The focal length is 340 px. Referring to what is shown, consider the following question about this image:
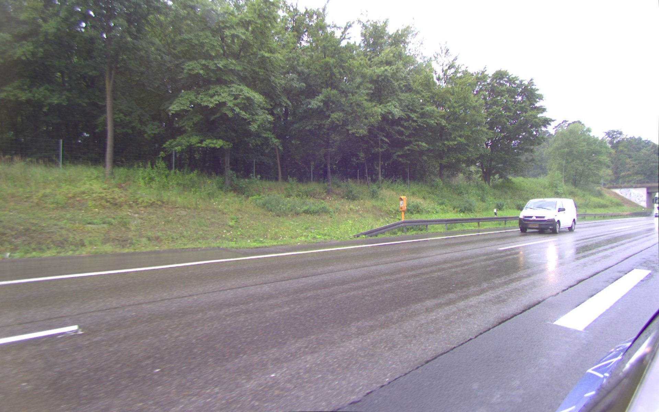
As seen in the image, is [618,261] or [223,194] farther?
[223,194]

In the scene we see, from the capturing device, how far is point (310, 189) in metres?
21.2

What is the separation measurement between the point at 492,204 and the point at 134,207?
28.8 m

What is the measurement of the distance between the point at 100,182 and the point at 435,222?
55.4ft

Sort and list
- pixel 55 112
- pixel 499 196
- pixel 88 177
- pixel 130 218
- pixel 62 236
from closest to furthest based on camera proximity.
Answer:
pixel 62 236
pixel 130 218
pixel 88 177
pixel 55 112
pixel 499 196

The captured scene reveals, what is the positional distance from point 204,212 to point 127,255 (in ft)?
15.8

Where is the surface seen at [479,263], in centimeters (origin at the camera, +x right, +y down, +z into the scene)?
(389, 150, 858)

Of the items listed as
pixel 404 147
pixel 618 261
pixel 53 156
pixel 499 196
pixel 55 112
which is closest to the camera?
pixel 618 261

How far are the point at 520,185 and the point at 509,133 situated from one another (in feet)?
29.0

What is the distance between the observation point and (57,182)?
1321 centimetres

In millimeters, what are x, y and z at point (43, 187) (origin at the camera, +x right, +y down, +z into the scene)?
(-10889, -525, 13162)

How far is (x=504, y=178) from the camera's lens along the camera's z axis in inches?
1846

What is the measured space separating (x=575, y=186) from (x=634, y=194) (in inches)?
1213

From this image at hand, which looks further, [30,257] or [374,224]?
[374,224]

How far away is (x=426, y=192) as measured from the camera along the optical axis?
29.4 m

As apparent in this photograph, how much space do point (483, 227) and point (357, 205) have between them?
8894 mm

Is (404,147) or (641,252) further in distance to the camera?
(404,147)

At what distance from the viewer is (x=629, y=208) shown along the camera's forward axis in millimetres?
57769

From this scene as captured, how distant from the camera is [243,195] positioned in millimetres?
17846

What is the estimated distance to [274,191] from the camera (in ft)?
63.5

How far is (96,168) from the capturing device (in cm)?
1587

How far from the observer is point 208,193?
16390 millimetres

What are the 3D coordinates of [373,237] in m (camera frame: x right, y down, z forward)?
(2.25, 1.60, 15.96)
